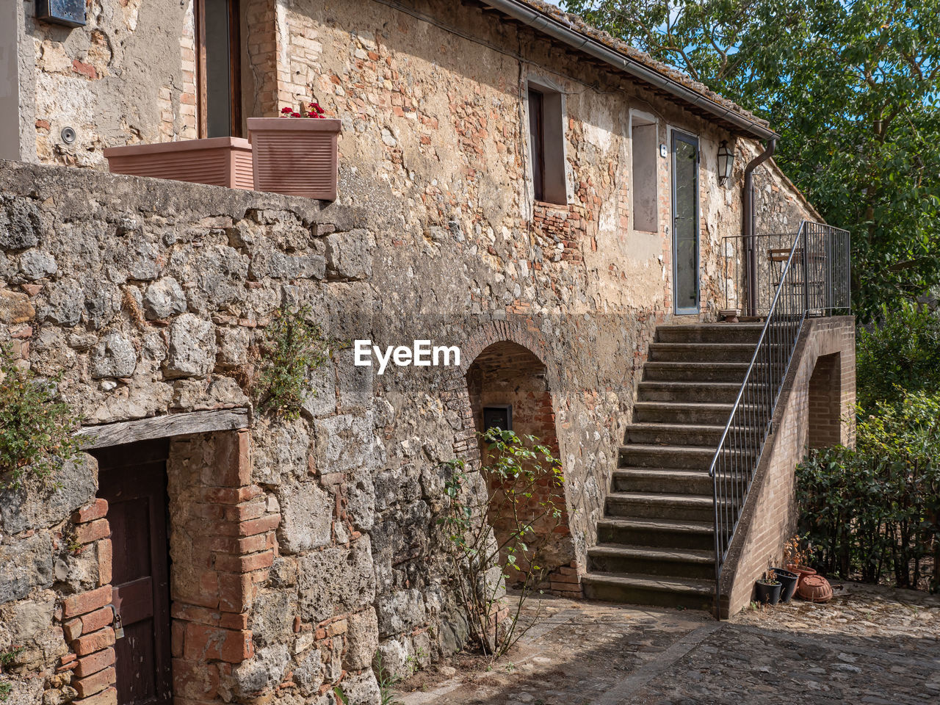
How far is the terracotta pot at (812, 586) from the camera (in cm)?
761.3
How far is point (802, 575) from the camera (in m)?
7.930
